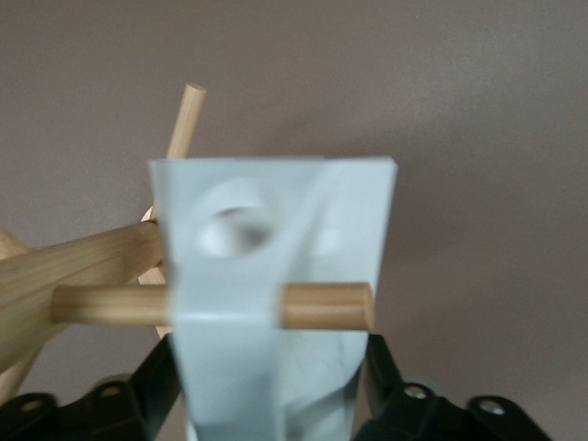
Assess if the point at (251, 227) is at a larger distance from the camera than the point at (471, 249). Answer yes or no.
no
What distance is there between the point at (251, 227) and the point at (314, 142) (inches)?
9.9
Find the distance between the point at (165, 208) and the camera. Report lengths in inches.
4.6
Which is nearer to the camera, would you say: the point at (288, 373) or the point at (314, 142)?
point at (288, 373)
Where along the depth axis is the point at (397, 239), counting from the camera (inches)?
14.4
